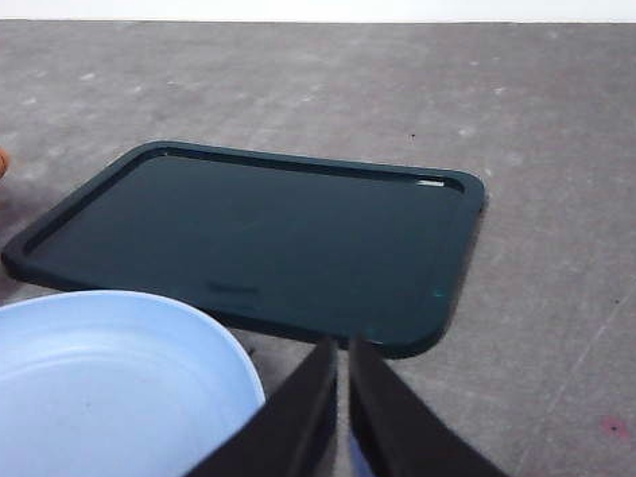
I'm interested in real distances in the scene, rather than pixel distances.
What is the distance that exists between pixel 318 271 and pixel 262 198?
0.09m

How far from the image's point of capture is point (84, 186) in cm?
42.7

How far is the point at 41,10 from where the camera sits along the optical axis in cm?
87.3

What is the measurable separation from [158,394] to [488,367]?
148 mm

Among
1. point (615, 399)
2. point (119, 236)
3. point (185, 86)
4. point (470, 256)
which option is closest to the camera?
point (615, 399)

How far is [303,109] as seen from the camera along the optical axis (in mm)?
521

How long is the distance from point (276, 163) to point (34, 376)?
0.21 metres

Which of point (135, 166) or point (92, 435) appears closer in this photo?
point (92, 435)

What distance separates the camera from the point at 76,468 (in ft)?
0.83

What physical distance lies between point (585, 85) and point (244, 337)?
377 millimetres

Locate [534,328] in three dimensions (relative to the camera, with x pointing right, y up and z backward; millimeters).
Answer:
(102, -42, -287)

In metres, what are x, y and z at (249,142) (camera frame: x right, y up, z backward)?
(-0.053, 0.076, -0.477)

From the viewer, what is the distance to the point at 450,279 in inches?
12.15

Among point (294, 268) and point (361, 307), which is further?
point (294, 268)

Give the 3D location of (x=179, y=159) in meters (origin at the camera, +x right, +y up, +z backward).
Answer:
(-0.103, 0.059, -0.459)

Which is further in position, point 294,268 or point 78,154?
point 78,154

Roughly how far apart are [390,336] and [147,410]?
0.367 ft

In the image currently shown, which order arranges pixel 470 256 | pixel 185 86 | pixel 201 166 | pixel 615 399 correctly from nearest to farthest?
1. pixel 615 399
2. pixel 470 256
3. pixel 201 166
4. pixel 185 86

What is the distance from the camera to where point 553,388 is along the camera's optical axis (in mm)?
258

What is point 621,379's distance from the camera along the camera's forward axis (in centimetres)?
25.8

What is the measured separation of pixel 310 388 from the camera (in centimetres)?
10.0

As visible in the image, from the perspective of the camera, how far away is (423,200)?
1.239 ft

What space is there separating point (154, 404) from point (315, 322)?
8.1 cm
